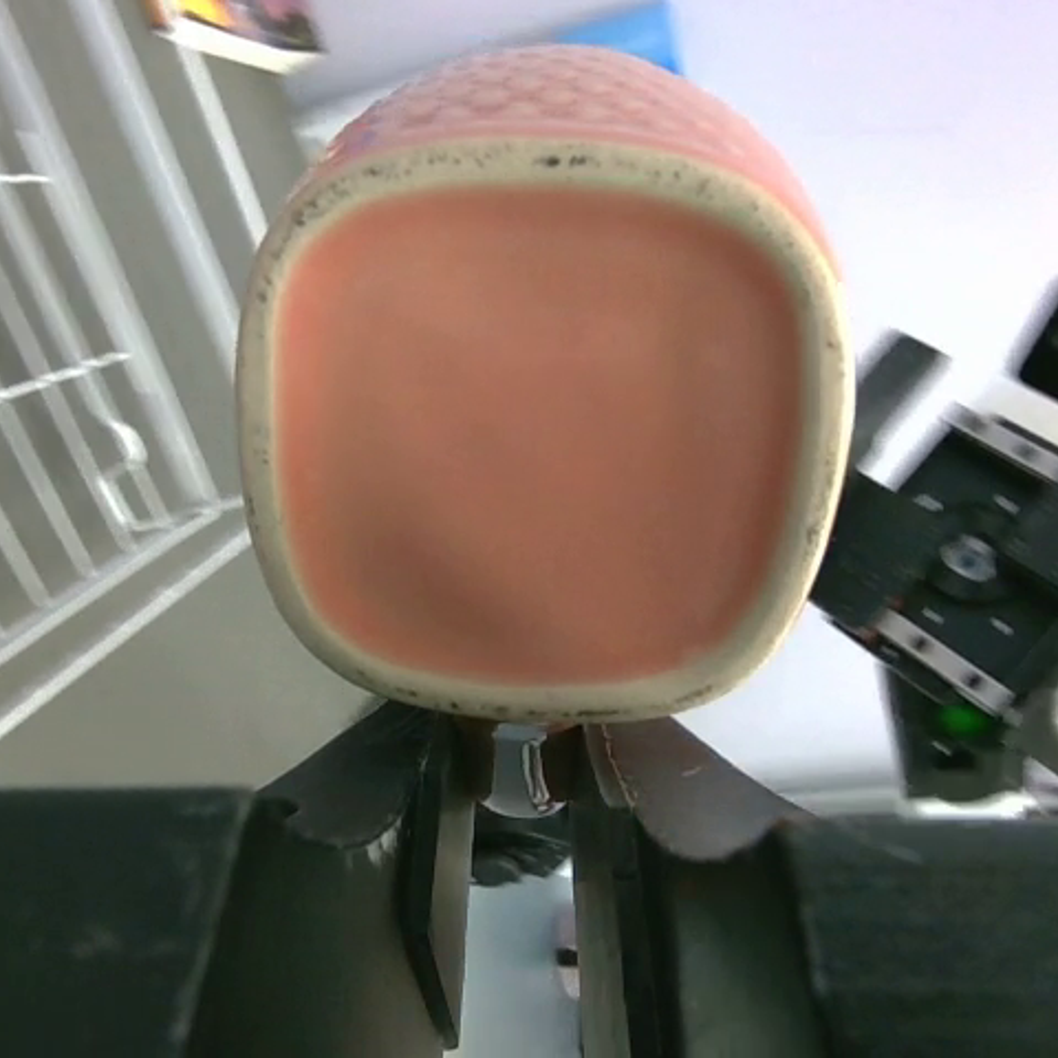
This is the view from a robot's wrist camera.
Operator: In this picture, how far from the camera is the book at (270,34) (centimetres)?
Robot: 62.3 cm
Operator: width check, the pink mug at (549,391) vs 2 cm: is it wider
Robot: yep
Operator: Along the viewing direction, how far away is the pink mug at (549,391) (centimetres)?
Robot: 7.5 cm
